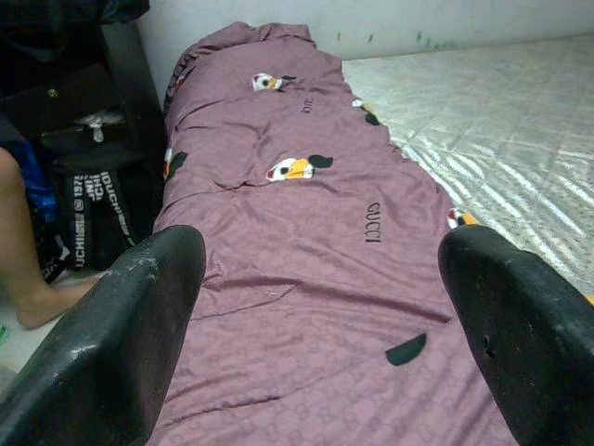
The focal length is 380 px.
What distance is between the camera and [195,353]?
0.418 meters

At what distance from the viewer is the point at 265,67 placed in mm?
1090

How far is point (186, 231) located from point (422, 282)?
0.432m

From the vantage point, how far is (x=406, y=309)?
449mm

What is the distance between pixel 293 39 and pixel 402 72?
36.0cm

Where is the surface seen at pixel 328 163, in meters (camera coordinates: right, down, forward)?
(0.054, -0.114, 0.726)

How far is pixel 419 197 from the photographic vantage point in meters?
0.618

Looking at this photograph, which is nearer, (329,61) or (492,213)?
(492,213)

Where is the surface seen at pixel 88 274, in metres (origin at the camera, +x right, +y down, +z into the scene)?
(-0.587, 0.144, 1.044)

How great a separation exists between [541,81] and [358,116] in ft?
2.055

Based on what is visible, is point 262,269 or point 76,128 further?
point 76,128

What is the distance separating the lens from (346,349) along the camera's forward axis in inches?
15.98

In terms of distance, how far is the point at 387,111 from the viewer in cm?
96.5

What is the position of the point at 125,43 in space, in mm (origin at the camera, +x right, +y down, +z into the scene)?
(-465, -479, 1002)

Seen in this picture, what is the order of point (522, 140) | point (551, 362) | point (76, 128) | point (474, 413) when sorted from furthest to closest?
point (76, 128) > point (522, 140) > point (474, 413) > point (551, 362)

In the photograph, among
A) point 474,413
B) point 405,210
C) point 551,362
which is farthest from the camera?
point 405,210

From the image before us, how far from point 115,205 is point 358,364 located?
2.772 ft

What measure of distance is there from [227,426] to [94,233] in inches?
32.52

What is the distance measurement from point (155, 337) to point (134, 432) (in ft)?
0.052

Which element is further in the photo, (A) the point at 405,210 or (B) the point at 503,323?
(A) the point at 405,210

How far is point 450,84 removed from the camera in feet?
3.597

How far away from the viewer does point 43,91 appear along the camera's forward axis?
89.2 cm

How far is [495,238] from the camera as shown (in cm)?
8.5
